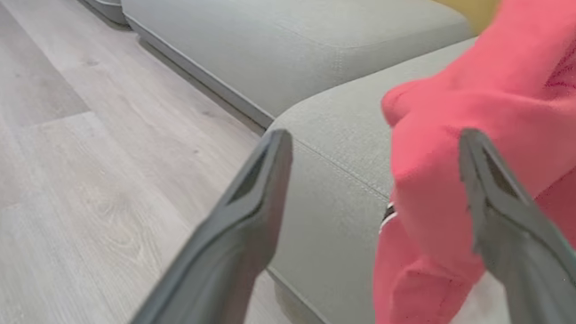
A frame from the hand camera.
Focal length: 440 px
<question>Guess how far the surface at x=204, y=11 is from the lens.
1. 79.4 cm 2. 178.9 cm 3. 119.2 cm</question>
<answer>3.</answer>
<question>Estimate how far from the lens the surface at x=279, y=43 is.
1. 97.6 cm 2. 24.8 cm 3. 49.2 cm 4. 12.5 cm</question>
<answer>1.</answer>
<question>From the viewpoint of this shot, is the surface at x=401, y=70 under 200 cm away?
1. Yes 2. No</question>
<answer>1.</answer>
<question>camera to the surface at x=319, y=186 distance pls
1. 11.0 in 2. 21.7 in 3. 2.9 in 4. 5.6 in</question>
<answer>2.</answer>
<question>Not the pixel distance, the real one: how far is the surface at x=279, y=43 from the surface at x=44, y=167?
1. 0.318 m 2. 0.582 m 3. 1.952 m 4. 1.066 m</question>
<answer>2.</answer>
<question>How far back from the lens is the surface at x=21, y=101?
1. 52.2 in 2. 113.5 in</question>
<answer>1.</answer>
